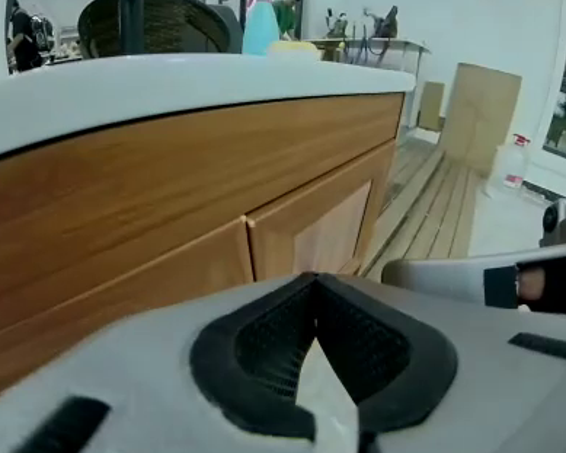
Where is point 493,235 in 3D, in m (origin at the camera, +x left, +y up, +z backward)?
(-1.245, -0.137, -1.006)

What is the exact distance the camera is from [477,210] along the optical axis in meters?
1.184

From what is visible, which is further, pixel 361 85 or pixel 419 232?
pixel 419 232

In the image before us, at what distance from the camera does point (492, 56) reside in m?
0.990

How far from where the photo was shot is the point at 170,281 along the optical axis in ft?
0.455

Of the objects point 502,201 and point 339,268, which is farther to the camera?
point 502,201

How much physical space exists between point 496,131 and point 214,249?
2.392 m

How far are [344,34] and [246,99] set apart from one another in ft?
6.351

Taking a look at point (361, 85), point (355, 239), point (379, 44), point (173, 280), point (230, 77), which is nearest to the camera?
point (230, 77)

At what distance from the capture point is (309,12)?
218.1 cm

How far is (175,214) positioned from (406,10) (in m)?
2.628

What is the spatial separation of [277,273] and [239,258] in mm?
62

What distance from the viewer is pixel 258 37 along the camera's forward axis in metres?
0.334

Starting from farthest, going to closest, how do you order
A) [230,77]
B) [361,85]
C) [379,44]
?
[379,44], [361,85], [230,77]

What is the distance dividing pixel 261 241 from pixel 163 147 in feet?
0.336

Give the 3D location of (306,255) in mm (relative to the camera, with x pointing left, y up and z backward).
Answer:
(-26, -34, -260)

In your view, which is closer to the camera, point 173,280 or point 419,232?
point 173,280

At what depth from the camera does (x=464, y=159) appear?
1.618 meters

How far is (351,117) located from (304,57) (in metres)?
0.242

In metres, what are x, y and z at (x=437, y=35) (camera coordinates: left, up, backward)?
(-1.424, 1.692, -1.212)

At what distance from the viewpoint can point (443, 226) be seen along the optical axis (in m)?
0.979

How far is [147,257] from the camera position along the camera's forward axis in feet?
0.389

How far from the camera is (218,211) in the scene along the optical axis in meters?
0.137
